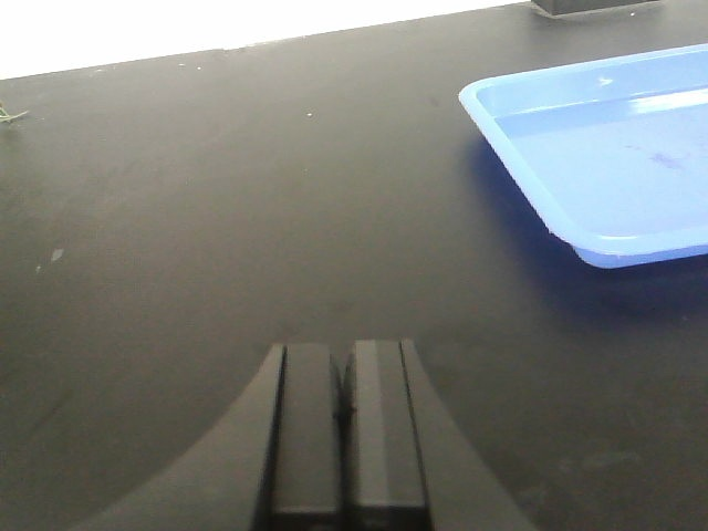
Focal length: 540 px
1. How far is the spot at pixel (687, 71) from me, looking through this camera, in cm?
47.4 cm.
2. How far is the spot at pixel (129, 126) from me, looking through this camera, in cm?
58.5 cm.
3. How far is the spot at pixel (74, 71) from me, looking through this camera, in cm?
77.4 cm.
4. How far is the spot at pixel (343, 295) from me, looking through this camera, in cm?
32.2 cm.
